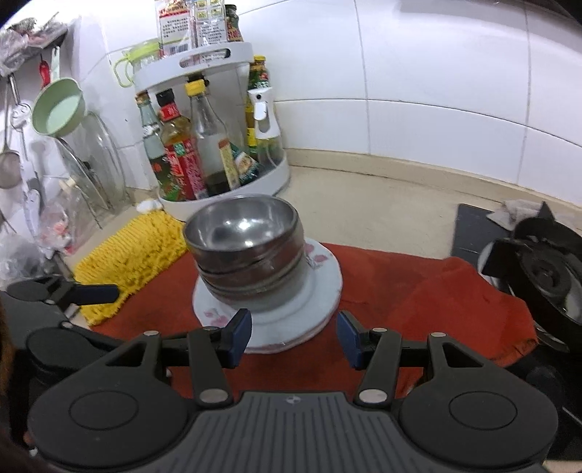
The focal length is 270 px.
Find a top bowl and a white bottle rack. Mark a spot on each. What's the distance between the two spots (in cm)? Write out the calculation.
Top bowl: at (231, 234), depth ≈ 28.5 cm
White bottle rack: at (166, 72), depth ≈ 32.5 cm
Offset across the image ≈ 29.7 cm
Depth offset = 32.5 − 28.5 = 4.0 cm
Straight-line distance = √(offset across the image² + depth offset²) = √(29.7² + 4.0²) = 30.0 cm
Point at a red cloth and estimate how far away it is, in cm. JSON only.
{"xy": [415, 296], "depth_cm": 26.4}
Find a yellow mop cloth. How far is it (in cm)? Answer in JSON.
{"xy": [146, 247], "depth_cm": 44.6}
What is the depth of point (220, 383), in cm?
6.2
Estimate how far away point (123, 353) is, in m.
0.070
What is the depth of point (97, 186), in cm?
51.0
